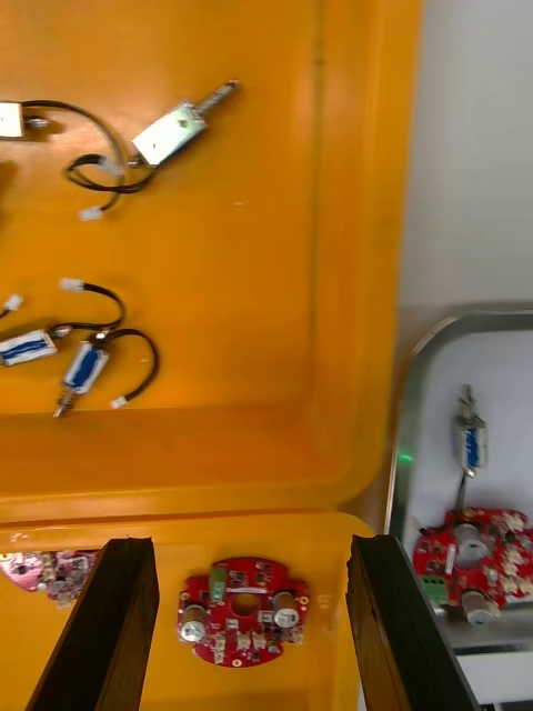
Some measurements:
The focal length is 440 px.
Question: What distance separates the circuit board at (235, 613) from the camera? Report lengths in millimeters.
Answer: 304 mm.

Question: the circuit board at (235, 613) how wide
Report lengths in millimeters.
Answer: 88 mm.

